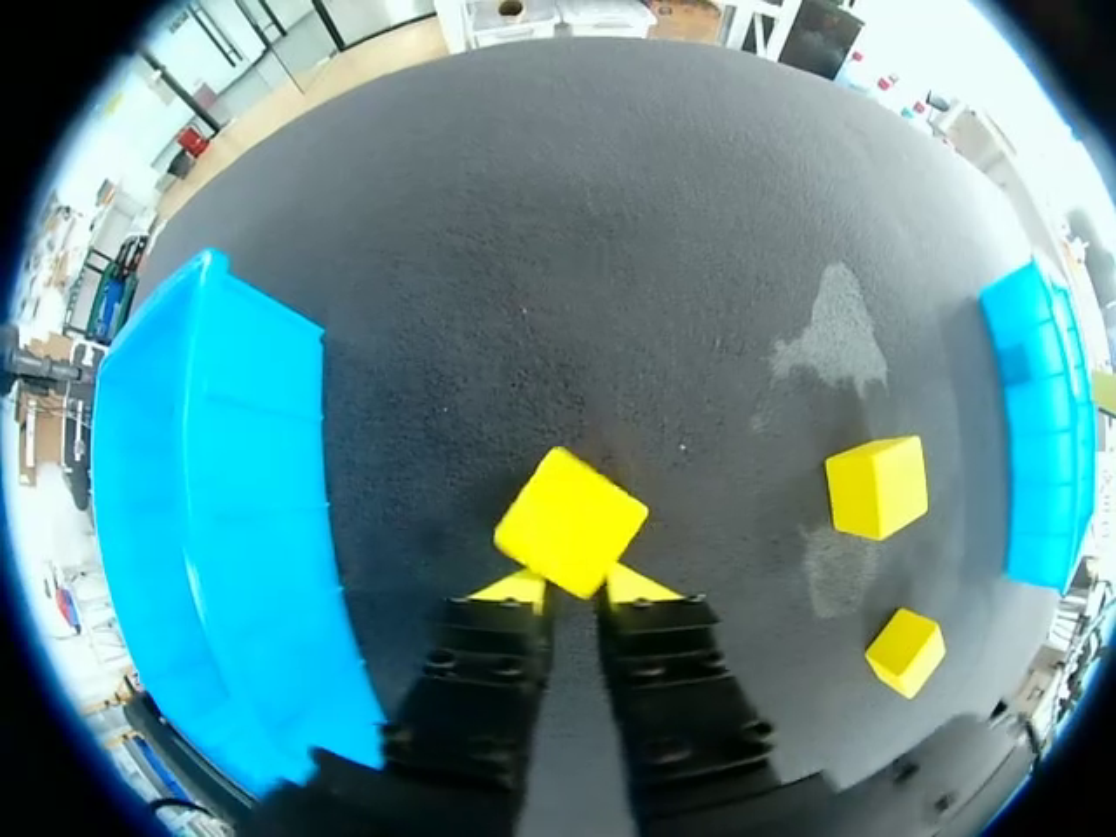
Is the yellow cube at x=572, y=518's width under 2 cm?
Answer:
No
